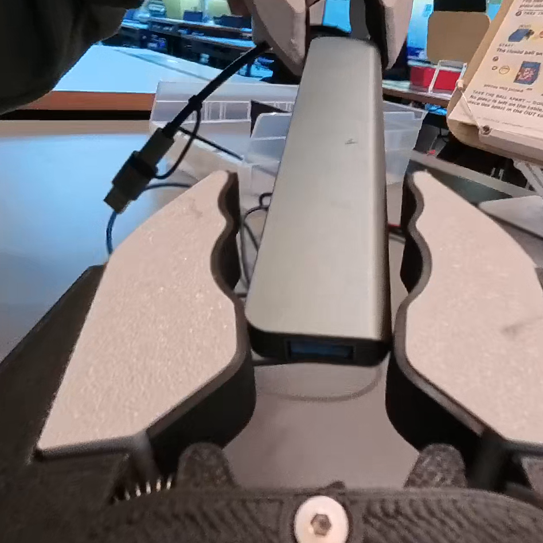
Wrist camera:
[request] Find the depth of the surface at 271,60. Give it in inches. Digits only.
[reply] 143.9
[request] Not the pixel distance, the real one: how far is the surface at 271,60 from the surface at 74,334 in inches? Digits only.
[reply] 157.6
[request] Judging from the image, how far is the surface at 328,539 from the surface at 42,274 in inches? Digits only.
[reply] 12.8
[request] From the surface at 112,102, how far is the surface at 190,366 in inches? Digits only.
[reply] 32.2
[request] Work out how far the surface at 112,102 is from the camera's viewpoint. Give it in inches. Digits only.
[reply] 31.1
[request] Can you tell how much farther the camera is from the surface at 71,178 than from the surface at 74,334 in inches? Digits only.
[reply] 17.1
